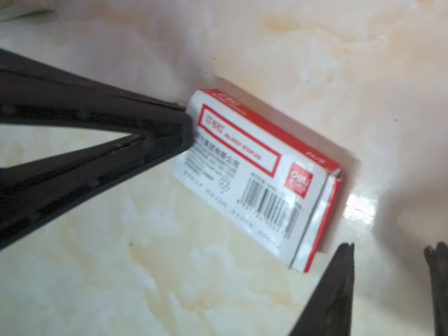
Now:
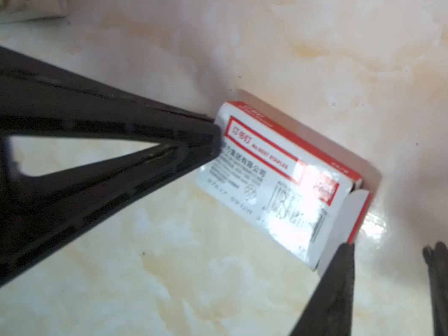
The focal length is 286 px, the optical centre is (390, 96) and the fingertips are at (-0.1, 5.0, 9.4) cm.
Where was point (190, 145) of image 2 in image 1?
[157, 134]
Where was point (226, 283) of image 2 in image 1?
[208, 273]
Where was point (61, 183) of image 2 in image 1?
[24, 174]
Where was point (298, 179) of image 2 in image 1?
[271, 170]
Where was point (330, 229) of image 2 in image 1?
[305, 222]
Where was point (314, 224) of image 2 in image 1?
[288, 218]
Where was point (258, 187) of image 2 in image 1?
[232, 179]
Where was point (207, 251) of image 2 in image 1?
[189, 240]
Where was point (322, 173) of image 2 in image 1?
[295, 163]
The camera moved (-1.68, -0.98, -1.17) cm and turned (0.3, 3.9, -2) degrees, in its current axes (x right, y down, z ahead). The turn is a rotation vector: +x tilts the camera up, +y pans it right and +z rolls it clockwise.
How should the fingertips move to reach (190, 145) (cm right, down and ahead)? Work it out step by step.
In image 1: (157, 134)
Lens distortion: small
With the camera's turn undone = (157, 134) rotated by (-0.3, -3.9, 2) degrees = (121, 129)
Shift in x = 121 - 190 = -69 px
Pixels from centre = 121 - 390 = -269 px
Depth = (focal length × move right - pixels from centre × move ahead) / shift = (286 × (-1.68) - (-269) × (-1.17)) / (-69) = (-480.48 - 314.73) / (-69) = -795.21 / (-69) = 11.5 cm
Right of the camera ≈ -8.0 cm
Down from the camera ≈ 1.8 cm
From the fingertips = (right, down, depth) - fingertips = (-8.0, 1.8, 11.5) - (-0.1, 5.0, 9.4) = (-7.9, -3.2, 2.1) cm
Would closing now pinch that exact spot? no
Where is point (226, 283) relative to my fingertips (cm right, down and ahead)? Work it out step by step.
In image 1: (208, 273)
Lens distortion: small
With the camera's turn undone = (208, 273) rotated by (-0.3, -3.9, 2) degrees = (172, 277)
Shift in x = 172 - 226 = -54 px
Pixels from centre = 172 - 390 = -218 px
Depth = (focal length × move right - pixels from centre × move ahead) / shift = (286 × (-1.68) - (-218) × (-1.17)) / (-54) = (-480.48 - 255.06) / (-54) = -735.54 / (-54) = 13.6 cm
Right of the camera ≈ -7.8 cm
Down from the camera ≈ 8.4 cm
From the fingertips = (right, down, depth) - fingertips = (-7.8, 8.4, 13.6) - (-0.1, 5.0, 9.4) = (-7.7, 3.4, 4.2) cm
Would closing now pinch that exact spot? no
